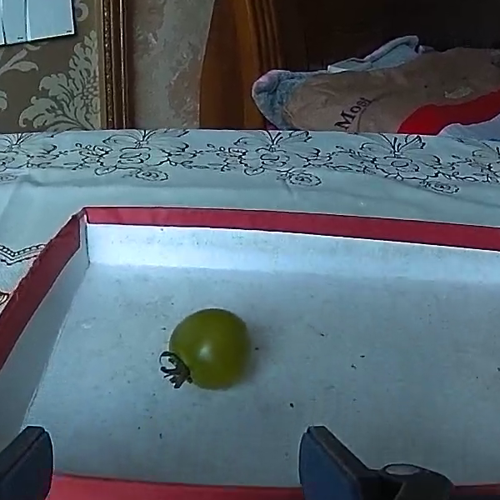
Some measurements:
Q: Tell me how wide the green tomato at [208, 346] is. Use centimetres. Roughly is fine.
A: 3
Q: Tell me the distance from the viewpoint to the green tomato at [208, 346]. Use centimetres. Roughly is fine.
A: 25
